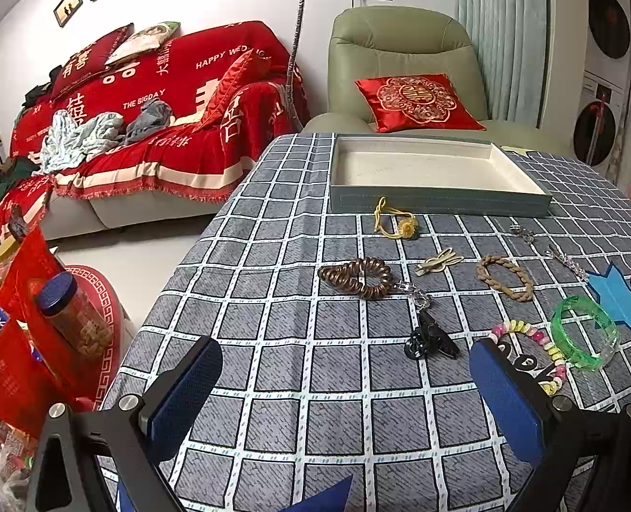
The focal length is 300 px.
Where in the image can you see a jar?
[73,320]

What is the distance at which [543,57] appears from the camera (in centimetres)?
78.0

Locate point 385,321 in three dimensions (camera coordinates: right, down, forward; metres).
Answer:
(0.052, 0.049, 0.214)

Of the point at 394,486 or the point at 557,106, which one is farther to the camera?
the point at 557,106

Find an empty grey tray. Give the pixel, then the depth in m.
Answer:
(438, 205), 0.313 m

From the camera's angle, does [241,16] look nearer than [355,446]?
No

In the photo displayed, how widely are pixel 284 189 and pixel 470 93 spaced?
124.9 centimetres

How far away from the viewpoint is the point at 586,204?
0.33 meters

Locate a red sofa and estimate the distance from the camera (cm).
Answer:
(173, 90), 132.5 cm

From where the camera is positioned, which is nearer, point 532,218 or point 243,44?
point 532,218

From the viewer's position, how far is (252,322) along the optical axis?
228 millimetres

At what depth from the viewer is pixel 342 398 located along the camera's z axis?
170 mm

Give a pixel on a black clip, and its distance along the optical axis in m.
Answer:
(430, 339), 0.181 m

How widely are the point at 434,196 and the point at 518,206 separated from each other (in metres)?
0.12

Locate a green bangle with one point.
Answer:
[582, 332]

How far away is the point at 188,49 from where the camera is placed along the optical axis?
1.24 metres

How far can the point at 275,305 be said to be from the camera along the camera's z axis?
0.779ft

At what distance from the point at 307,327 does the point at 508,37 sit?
1517mm

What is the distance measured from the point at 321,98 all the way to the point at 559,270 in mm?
1727

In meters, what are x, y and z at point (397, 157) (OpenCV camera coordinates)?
(0.132, -0.163, 0.455)

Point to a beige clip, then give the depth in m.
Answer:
(440,260), 0.257 m

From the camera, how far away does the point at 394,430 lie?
14.8 centimetres

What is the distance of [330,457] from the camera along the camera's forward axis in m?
0.14
